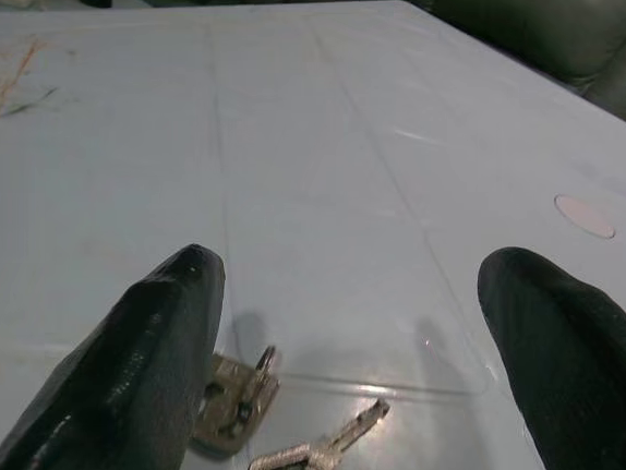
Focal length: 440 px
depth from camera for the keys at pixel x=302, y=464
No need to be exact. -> 13 centimeters
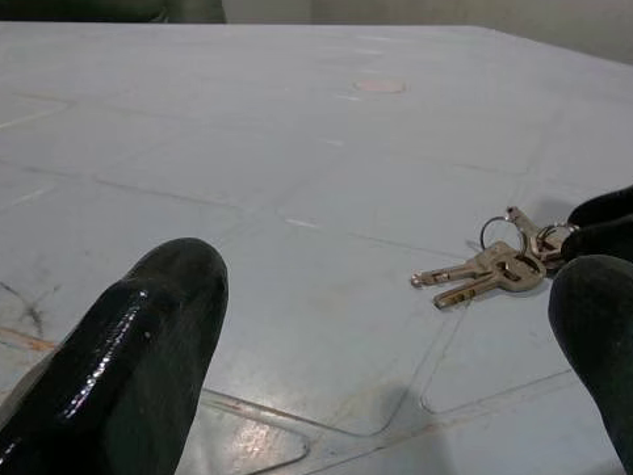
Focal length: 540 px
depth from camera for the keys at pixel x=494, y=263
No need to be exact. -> 23 centimeters
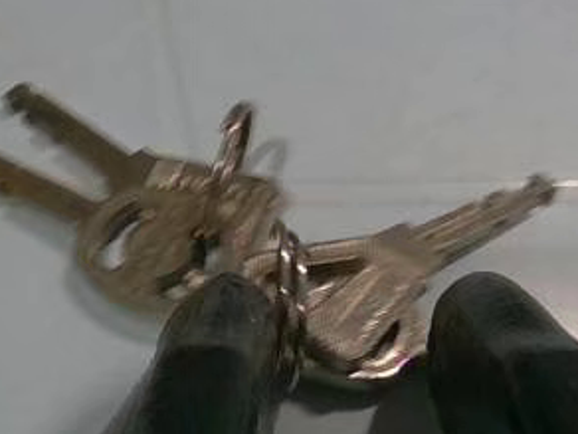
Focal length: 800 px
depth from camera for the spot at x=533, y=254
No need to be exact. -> 12 centimeters
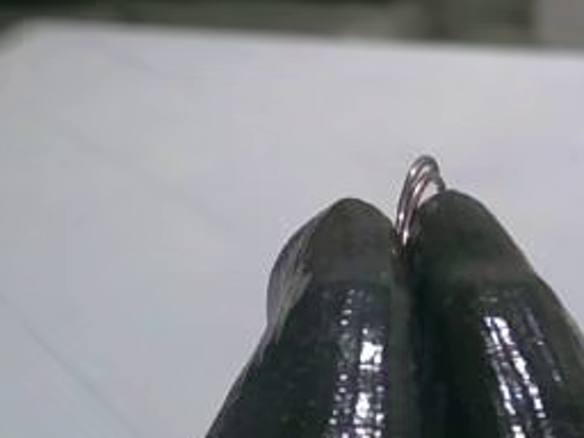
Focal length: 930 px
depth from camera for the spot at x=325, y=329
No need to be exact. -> 7 centimeters
